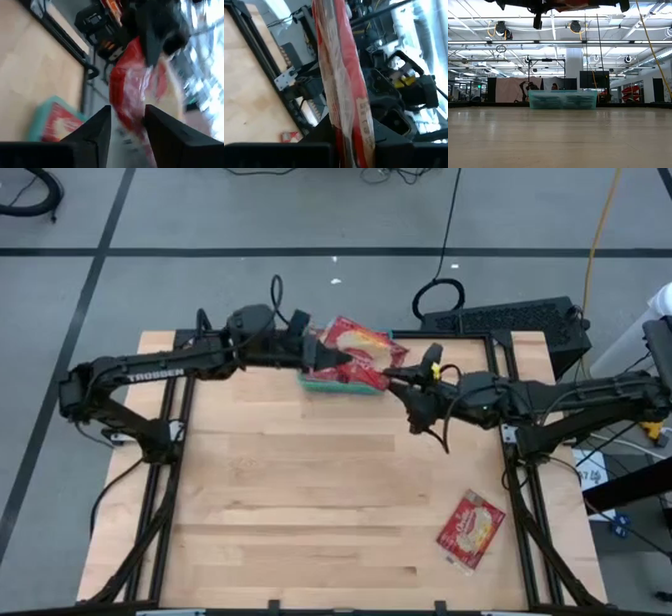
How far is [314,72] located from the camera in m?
0.917

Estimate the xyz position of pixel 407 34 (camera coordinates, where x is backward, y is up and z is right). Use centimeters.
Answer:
(-385.8, 123.7, 178.3)

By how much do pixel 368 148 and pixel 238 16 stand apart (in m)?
0.612

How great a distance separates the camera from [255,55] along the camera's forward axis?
53.5 centimetres

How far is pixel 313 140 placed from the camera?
0.059 m

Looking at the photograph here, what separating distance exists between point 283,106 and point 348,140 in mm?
577

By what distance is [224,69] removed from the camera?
40.4 centimetres

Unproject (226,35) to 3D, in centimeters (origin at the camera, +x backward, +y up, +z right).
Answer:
(-44.8, 14.9, -33.5)

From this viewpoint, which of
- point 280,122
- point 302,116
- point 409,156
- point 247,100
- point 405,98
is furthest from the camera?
point 302,116

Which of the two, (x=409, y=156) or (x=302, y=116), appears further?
(x=302, y=116)

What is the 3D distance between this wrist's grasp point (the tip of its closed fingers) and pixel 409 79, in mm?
188

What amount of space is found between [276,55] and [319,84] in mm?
247

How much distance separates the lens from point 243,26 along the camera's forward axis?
0.506m

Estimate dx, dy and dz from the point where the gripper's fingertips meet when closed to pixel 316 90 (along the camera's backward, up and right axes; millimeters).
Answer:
(-473, -4, -82)

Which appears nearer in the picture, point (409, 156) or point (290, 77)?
point (409, 156)

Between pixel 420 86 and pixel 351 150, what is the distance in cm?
25.3

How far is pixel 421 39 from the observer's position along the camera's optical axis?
376.9 cm

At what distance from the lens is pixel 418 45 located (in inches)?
150.88

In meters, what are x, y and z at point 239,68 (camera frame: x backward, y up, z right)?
(-0.453, 0.048, -0.299)

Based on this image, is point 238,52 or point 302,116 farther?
point 302,116

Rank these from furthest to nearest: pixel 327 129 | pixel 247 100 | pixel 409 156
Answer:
1. pixel 247 100
2. pixel 327 129
3. pixel 409 156

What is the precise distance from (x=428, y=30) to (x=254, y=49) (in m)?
4.162

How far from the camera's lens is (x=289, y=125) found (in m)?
0.587

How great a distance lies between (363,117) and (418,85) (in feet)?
0.809

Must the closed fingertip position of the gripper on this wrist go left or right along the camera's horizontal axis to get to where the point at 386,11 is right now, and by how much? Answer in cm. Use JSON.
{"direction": "right", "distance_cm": 23.6}

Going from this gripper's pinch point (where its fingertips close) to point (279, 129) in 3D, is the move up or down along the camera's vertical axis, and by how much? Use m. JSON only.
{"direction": "down", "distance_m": 0.142}

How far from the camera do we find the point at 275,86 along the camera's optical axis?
1.888 ft
